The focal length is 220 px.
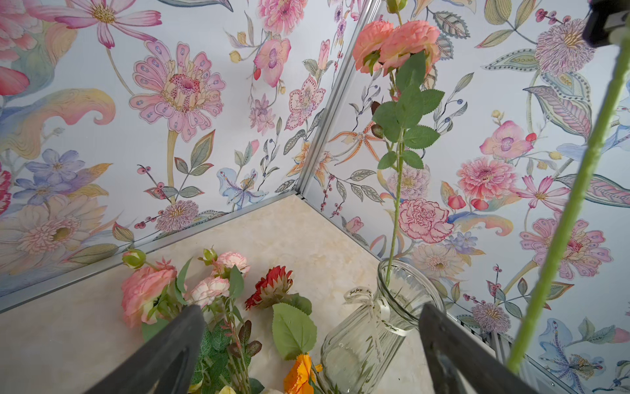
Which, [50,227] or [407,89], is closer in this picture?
[407,89]

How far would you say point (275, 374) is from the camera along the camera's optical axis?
346 mm

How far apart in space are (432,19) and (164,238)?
2.669 feet

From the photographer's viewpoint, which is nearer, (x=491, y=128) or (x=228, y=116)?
(x=228, y=116)

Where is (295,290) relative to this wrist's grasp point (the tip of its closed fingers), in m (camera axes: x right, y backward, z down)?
(-0.037, -0.390, 0.151)

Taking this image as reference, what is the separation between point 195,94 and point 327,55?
0.390 metres

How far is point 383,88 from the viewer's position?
667mm

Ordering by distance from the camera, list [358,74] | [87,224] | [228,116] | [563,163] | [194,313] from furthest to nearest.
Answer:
1. [358,74]
2. [563,163]
3. [228,116]
4. [87,224]
5. [194,313]

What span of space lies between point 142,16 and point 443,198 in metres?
0.731

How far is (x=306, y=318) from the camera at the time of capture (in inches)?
14.56

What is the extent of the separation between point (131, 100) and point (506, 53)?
75.0 cm

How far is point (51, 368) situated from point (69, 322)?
5.4 centimetres

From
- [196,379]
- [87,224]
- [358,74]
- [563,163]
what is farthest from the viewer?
[358,74]

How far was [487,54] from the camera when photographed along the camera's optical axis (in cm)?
52.5

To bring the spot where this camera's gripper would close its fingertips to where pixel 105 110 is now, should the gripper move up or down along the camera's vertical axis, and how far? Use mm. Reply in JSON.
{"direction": "up", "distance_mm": 154}

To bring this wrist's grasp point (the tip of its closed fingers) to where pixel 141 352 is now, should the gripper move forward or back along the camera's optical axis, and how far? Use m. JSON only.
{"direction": "back", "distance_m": 0.027}

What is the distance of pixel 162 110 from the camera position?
1.153 feet

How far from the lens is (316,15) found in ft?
1.655

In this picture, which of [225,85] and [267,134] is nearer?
[225,85]

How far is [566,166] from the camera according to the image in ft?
1.615

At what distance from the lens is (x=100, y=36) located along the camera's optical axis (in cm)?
26.0

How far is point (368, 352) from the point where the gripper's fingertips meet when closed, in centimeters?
28.8

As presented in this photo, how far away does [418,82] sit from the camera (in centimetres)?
28.9

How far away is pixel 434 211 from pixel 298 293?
459 mm

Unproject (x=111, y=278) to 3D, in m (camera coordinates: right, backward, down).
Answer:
(-0.332, -0.364, 0.134)

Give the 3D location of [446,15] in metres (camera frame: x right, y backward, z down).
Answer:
(0.337, -0.552, -0.412)

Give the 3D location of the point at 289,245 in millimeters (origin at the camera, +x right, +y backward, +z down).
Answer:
(-61, -588, 133)
